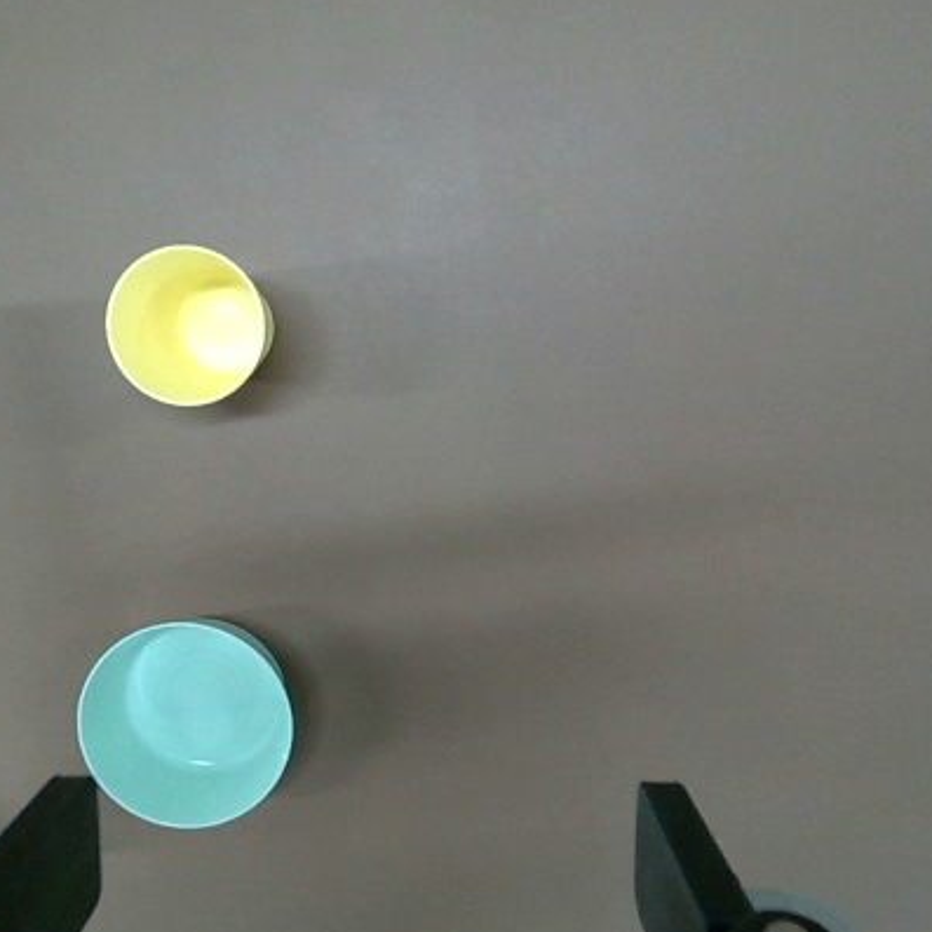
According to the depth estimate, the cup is 0.509 metres from the camera.
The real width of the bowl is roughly 0.122 metres.
